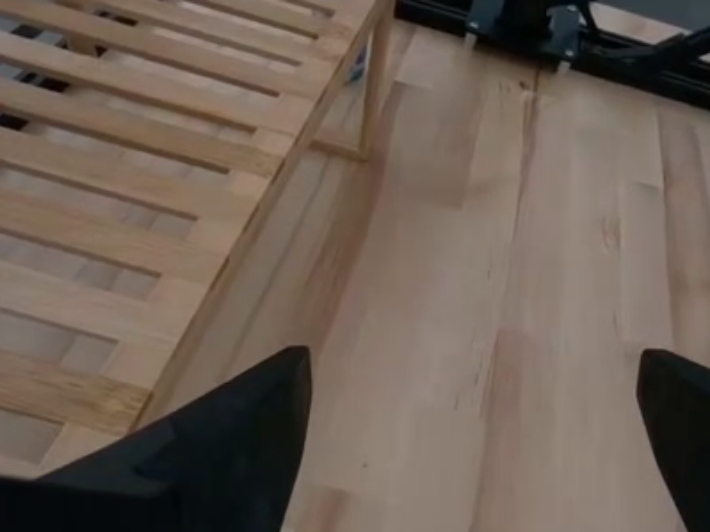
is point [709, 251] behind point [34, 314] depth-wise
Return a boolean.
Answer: true
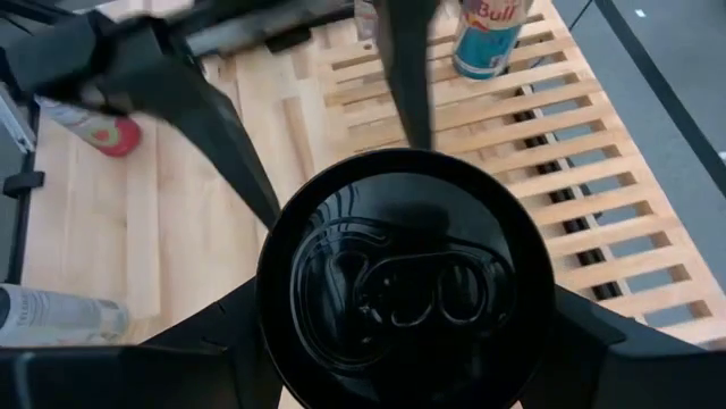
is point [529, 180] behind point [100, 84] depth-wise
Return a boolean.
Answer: true
